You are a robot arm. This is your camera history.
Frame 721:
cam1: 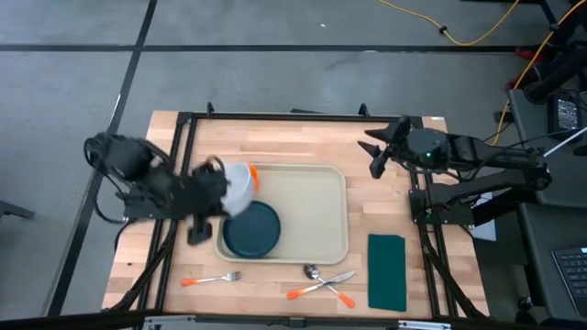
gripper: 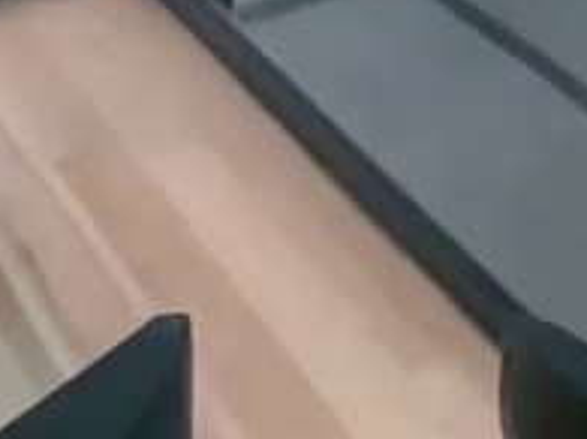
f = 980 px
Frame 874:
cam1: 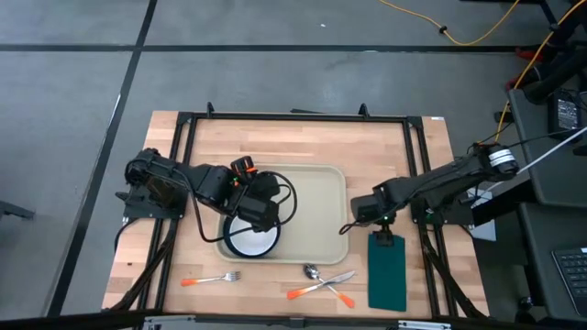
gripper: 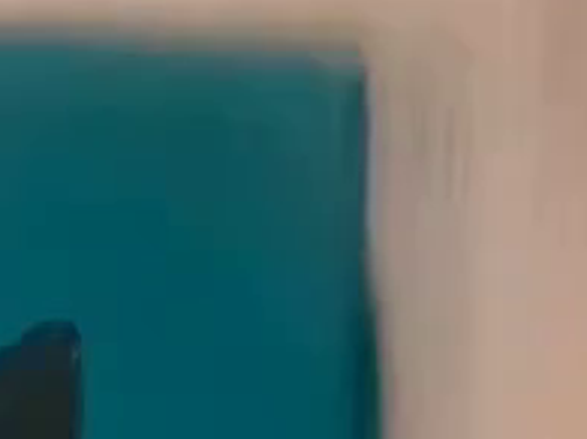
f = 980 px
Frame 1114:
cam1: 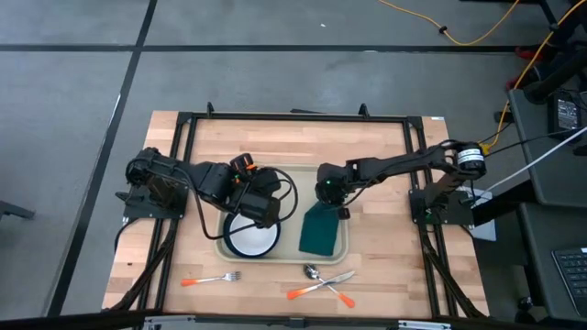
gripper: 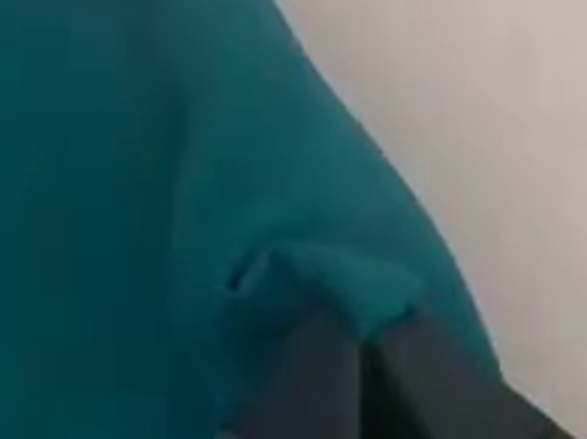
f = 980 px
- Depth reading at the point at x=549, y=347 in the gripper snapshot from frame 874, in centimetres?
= 15
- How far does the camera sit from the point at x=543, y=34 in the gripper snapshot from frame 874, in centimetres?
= 13
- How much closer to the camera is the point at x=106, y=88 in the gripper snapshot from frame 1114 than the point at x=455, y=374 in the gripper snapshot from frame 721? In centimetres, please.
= 38
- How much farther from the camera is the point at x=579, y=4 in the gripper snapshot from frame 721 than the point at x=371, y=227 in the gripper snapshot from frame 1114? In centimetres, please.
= 244
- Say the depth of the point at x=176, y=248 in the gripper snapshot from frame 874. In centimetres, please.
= 16
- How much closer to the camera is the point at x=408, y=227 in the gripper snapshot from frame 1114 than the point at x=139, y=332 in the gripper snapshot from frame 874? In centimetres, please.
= 3
